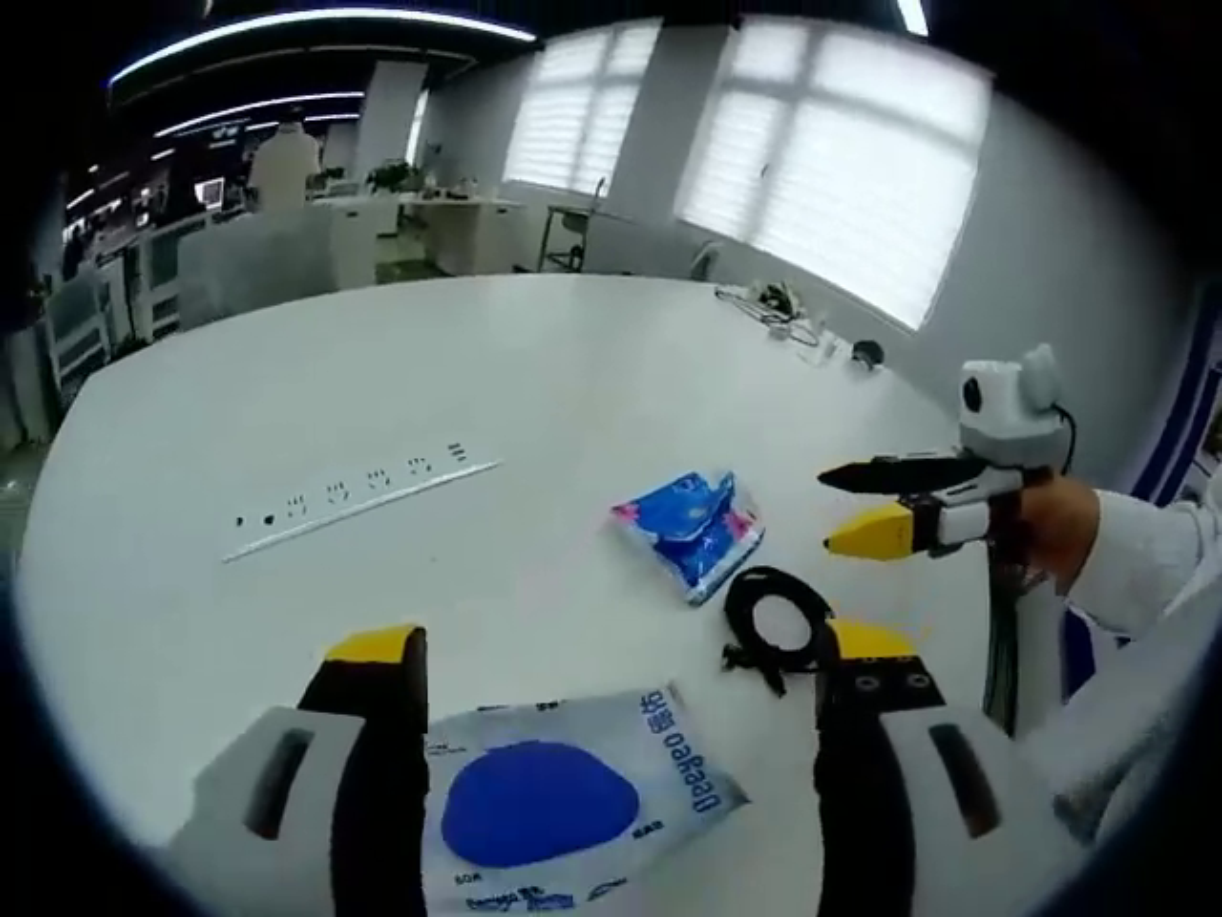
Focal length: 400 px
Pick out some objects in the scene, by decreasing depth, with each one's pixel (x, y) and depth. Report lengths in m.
green potted plant: [401, 176], 2.275 m
white and blue package: [701, 528], 0.344 m
black coiled cable: [751, 585], 0.321 m

